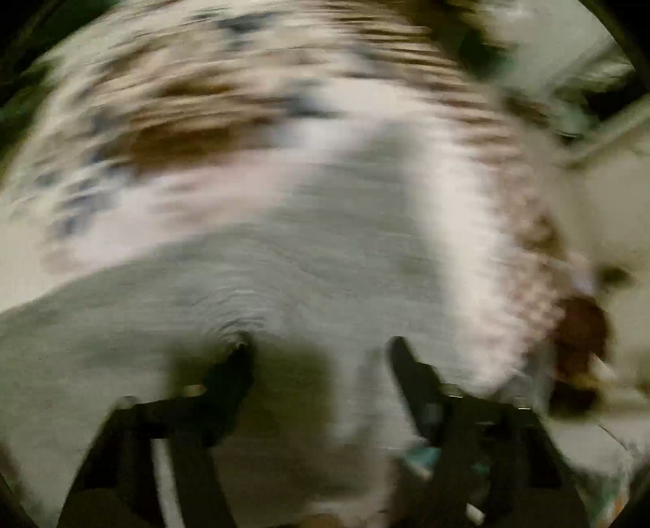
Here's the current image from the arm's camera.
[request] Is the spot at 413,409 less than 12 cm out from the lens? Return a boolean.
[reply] true
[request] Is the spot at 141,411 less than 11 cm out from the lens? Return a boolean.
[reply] true
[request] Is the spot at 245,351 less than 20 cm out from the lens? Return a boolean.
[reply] true
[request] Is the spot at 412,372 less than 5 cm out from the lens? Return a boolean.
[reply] false
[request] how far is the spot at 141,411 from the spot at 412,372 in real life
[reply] I'd say 10 cm.
